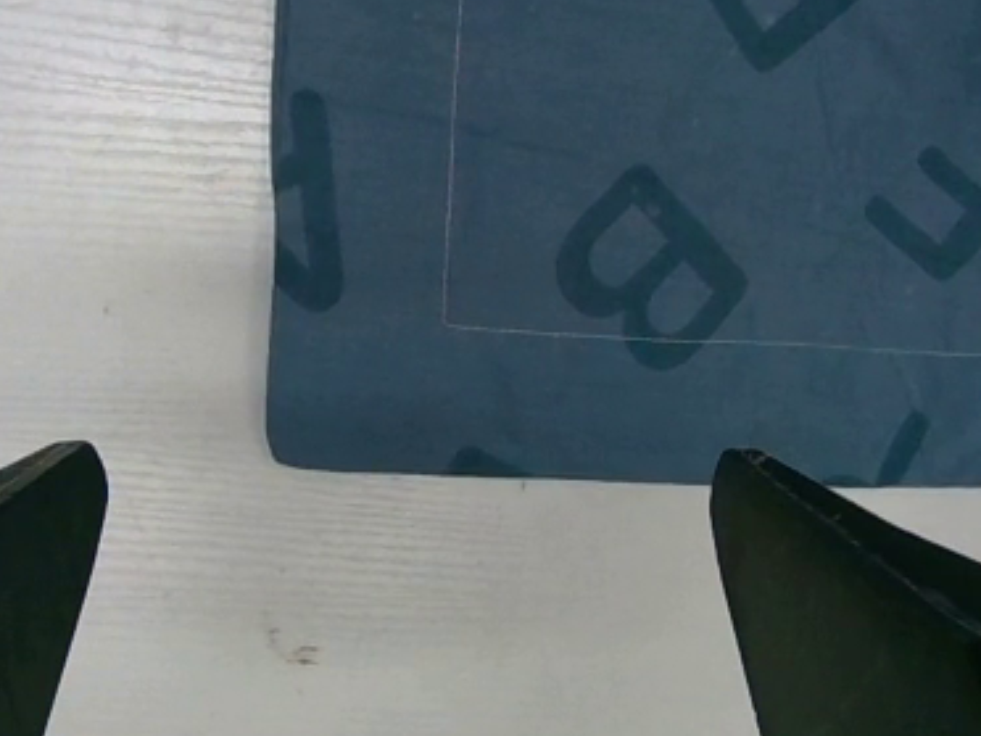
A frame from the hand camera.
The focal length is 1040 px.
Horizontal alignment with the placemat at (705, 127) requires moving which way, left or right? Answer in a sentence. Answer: The placemat at (705, 127) lies to the gripper's right.
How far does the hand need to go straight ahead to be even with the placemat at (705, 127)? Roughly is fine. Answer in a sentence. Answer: Along the tool axis, the placemat at (705, 127) sits beyond the tool tip by 7 in.
